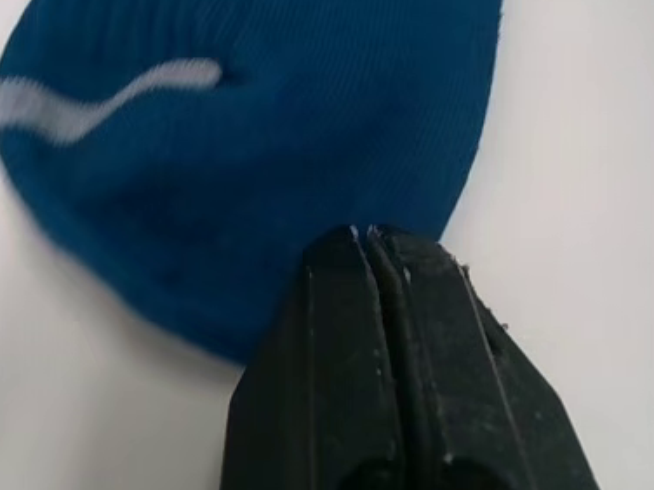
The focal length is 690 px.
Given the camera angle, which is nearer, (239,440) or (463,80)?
(239,440)

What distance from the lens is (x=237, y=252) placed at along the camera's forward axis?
0.10m

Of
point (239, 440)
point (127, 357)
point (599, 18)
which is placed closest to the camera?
point (239, 440)

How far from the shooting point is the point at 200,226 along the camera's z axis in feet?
0.32

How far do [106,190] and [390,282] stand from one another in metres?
0.04

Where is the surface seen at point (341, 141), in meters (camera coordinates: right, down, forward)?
(0.002, -0.016, 0.103)

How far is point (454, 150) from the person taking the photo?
0.360 ft

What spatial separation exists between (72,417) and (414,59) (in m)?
0.07

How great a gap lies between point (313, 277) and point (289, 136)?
0.100 ft

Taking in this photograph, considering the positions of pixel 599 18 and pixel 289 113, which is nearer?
pixel 289 113

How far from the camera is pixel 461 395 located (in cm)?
6.3

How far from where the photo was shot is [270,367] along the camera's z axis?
6.9 centimetres

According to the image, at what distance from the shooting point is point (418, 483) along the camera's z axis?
0.06 meters

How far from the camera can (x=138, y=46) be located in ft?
0.35

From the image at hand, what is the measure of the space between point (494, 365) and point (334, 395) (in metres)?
0.02

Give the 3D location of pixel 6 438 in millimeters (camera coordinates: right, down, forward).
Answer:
(-43, 26, 93)

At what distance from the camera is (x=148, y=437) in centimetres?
9.3

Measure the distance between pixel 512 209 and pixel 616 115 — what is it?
0.03m

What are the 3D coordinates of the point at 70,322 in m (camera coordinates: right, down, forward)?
(-0.036, 0.011, 0.098)

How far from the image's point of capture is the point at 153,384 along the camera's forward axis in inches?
3.73

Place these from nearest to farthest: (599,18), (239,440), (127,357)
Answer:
(239,440)
(127,357)
(599,18)

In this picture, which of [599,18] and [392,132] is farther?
[599,18]

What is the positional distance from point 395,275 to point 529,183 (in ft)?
0.15
